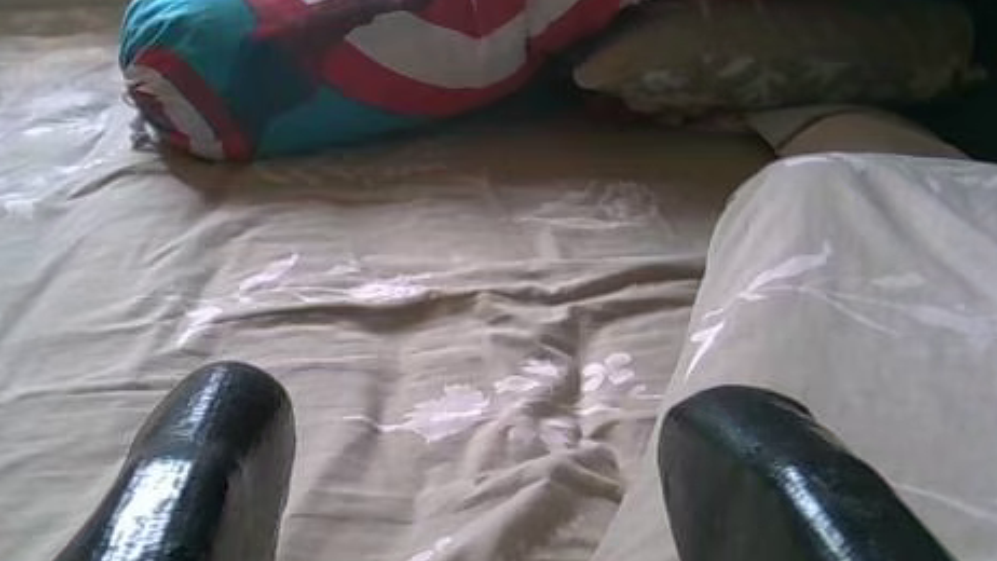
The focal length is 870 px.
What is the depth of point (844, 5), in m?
0.85
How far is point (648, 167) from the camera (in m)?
0.87
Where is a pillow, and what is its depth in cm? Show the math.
Position in the image: (693, 55)
Opposite edges: (580, 62), (971, 46)
Size in the image = √((971 - 580)² + (62 - 46)²) = 391 px
Real size ≈ 40.3 cm
Distance from the camera = focal length × real size / size in the image = 870 × 40.3 / 391 = 89.7 cm
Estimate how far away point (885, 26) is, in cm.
85.9
